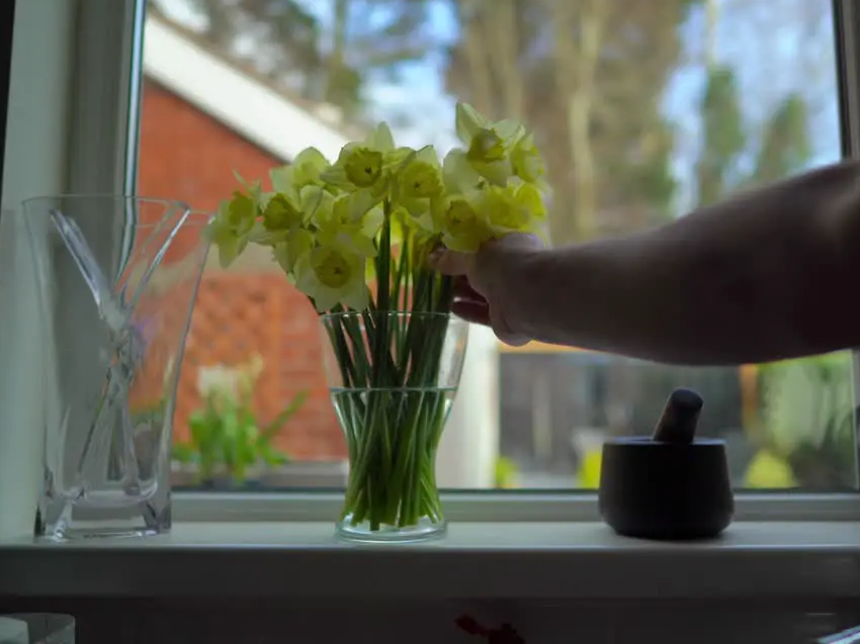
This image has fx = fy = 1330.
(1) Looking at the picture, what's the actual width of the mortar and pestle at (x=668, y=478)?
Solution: 0.13 m.
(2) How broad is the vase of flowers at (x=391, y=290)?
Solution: 0.29 m.
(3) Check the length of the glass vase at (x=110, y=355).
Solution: 0.31 m.
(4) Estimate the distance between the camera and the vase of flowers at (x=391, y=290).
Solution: 1.22 m.
